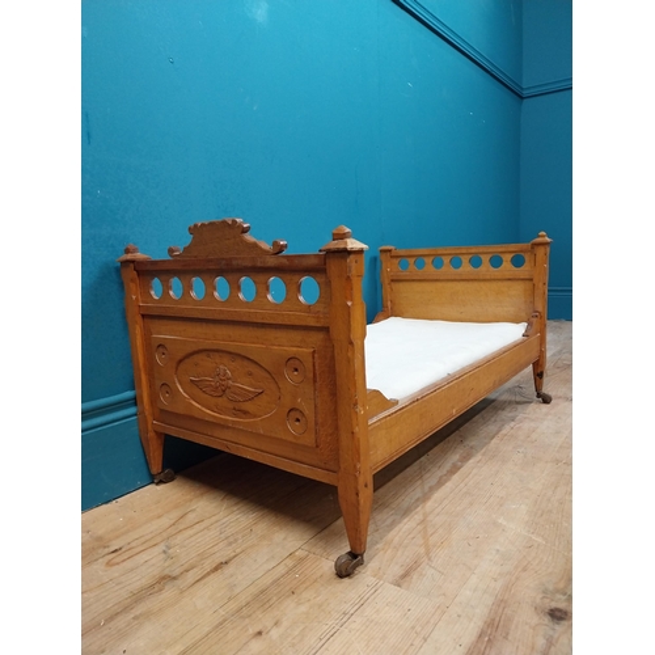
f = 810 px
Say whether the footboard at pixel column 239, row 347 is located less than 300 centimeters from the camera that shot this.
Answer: Yes
